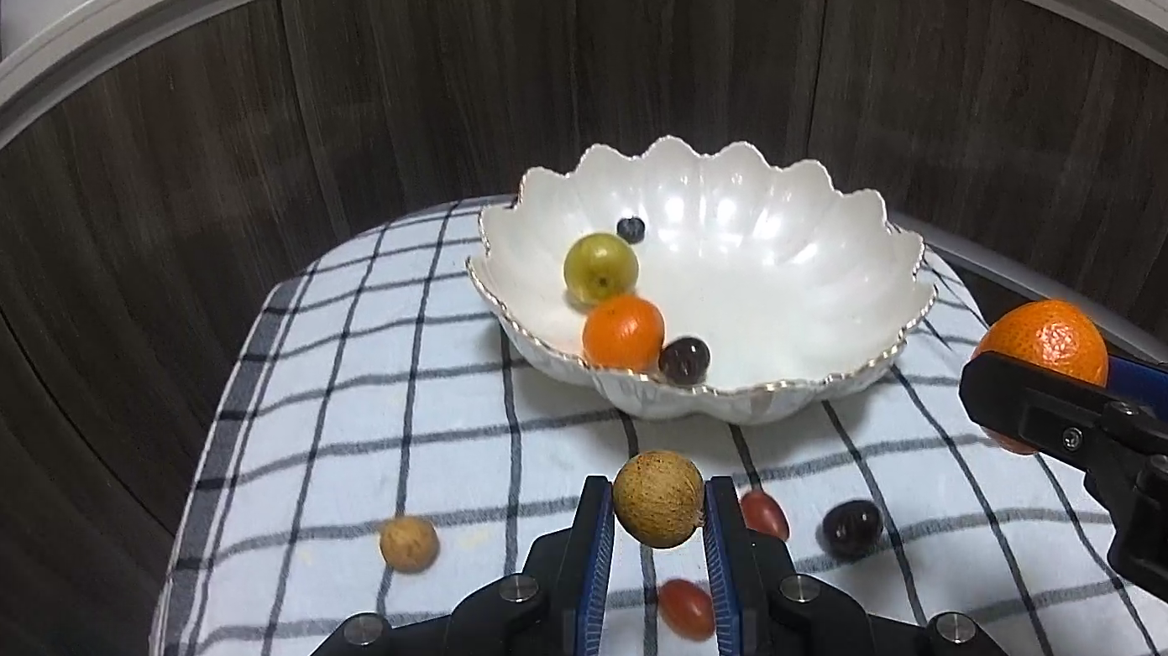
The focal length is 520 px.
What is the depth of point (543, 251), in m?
0.356
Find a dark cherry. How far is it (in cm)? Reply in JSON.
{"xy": [851, 529], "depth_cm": 20.9}
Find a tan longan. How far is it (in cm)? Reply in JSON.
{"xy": [657, 500], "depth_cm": 11.2}
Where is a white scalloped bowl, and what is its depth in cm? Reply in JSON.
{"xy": [798, 261], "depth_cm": 38.1}
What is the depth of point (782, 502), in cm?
24.3
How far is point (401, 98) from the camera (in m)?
0.504
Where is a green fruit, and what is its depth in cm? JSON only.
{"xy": [601, 269], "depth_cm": 31.6}
